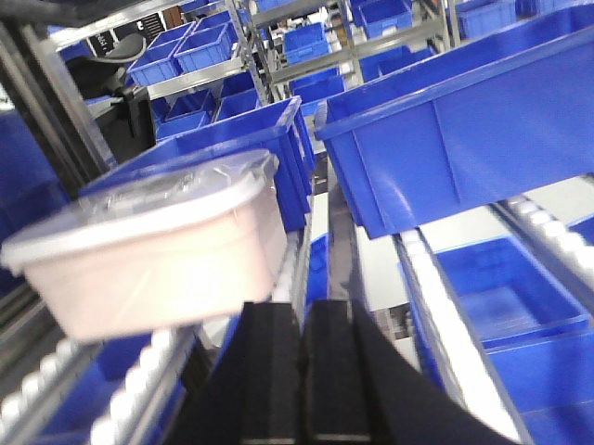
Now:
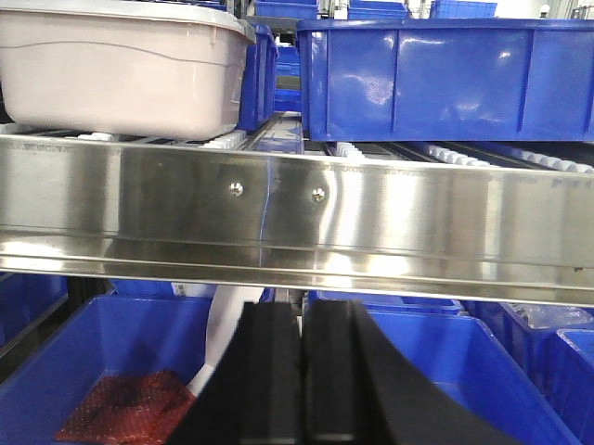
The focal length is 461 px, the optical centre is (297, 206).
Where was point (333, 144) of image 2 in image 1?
[397, 235]
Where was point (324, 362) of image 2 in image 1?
on the gripper
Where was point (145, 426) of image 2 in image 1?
out of view
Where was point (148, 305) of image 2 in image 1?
hidden
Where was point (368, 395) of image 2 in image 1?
on the gripper
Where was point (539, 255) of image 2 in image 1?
out of view
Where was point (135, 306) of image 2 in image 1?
hidden
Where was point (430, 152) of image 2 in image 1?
[511, 216]
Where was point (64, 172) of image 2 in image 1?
out of view
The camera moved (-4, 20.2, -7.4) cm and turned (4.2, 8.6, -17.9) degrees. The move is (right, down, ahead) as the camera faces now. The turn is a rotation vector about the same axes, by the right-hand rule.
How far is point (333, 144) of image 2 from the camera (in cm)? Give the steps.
Same point in image 1: (397, 235)
Lens distortion: small
With the camera's turn undone = (397, 235) rotated by (-4.2, -8.6, 17.9) degrees = (309, 286)
Parallax in y = 286 - 144 = 142 px
Pixels from centre = 286 - 206 = 80 px
Depth = (focal length * move down - pixels from centre * move ahead) / parallax = (461 * 20.2 - 80 * (-7.4)) / 142 = (9312.2 - (-592)) / 142 = 9904.2 / 142 = 69.7 cm
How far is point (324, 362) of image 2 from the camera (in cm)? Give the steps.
Same point in image 1: it moves with the camera, so can't triangulate
Depth: about 9.1 cm
